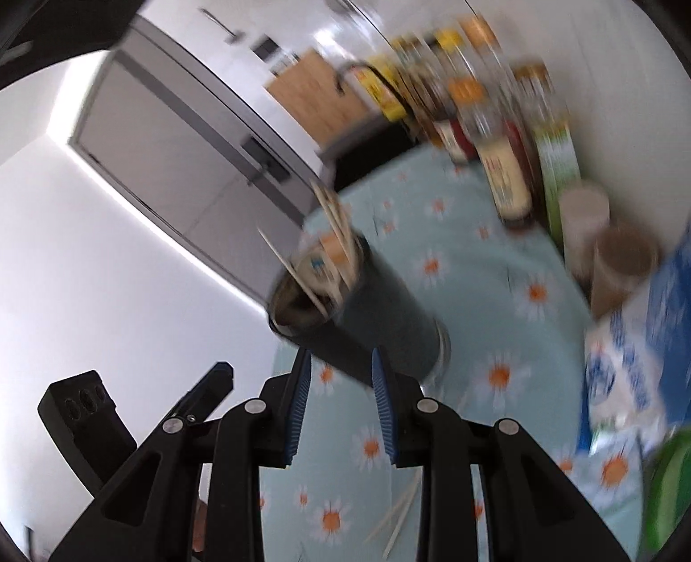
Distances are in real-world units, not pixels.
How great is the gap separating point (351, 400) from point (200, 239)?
1.482 metres

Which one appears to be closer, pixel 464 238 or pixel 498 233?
pixel 498 233

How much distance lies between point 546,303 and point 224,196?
1.404 m

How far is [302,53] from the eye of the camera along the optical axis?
76.2 cm

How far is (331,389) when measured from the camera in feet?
1.154

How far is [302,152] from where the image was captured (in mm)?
1099

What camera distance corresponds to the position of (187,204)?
128.4 cm

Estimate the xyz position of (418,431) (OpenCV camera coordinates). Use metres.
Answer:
(0.022, 0.044, 0.069)

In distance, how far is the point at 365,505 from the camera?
0.714 ft

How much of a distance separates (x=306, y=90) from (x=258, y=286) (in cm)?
123.7

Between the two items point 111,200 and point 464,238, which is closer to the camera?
point 464,238

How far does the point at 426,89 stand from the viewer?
1.214ft

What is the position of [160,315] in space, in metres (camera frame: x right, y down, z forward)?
(-1.009, 0.181, 1.243)

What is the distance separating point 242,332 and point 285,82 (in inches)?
57.65

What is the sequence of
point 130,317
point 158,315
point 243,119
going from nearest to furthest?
point 243,119
point 130,317
point 158,315

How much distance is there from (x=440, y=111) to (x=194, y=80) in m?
1.065

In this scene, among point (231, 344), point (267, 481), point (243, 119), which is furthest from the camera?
point (231, 344)

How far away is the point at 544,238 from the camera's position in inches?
10.59

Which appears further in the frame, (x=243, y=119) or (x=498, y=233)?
(x=243, y=119)

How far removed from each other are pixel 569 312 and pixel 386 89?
0.958 meters

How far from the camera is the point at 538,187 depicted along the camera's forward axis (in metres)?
0.251

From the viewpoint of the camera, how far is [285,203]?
4.276 feet

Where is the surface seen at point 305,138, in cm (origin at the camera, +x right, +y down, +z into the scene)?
(-16.7, -60.7, 104.9)
